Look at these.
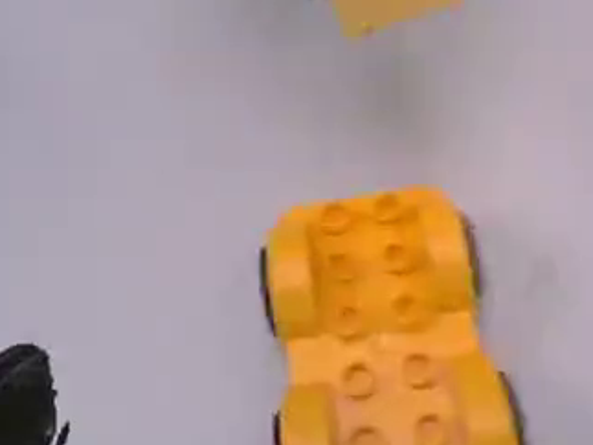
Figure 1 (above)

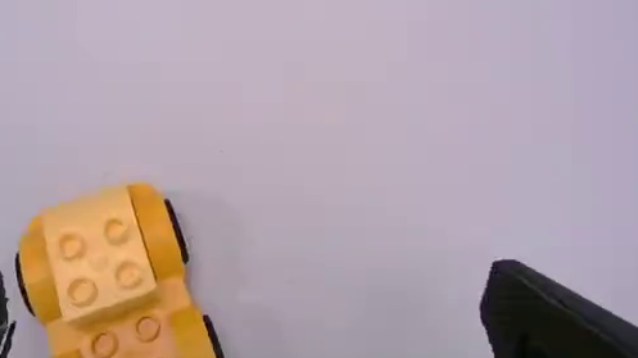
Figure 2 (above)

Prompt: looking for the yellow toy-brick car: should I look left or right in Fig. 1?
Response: right

